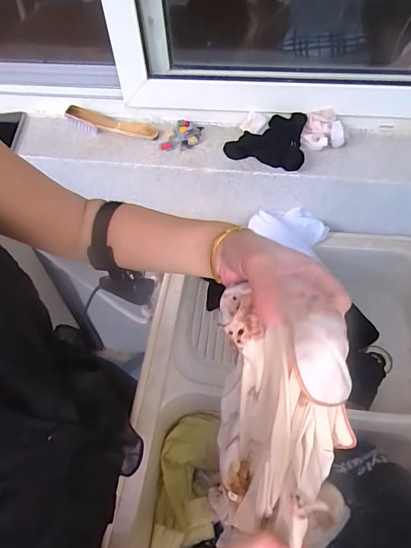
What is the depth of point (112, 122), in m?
0.823
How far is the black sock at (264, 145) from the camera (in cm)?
78.6
